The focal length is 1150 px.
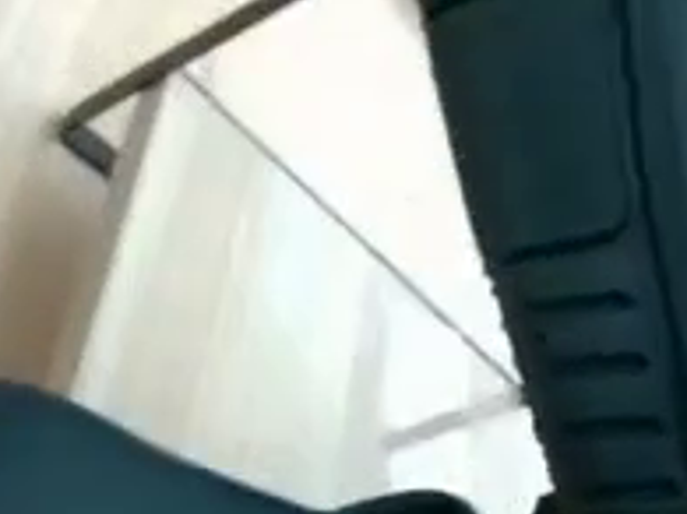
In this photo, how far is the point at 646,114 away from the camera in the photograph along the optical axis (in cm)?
7.2

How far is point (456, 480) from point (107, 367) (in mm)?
156

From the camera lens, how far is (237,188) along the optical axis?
1.157 ft

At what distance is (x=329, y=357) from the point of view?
36.0cm

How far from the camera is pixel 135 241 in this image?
1.020 ft

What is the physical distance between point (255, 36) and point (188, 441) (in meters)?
0.230

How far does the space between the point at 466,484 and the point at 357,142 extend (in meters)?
0.179

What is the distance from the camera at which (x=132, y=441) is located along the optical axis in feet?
0.791

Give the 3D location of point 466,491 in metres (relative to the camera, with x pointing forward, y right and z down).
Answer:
(0.402, 0.045, 0.084)

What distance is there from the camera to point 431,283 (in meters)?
0.531

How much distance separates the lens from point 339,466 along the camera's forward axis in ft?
1.134

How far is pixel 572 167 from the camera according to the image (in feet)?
0.245

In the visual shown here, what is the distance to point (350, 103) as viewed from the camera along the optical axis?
52.7 cm

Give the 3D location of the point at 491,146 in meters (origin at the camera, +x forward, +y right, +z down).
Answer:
(0.076, 0.010, -0.007)

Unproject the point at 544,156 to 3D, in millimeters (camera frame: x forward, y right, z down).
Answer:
(75, 13, -7)
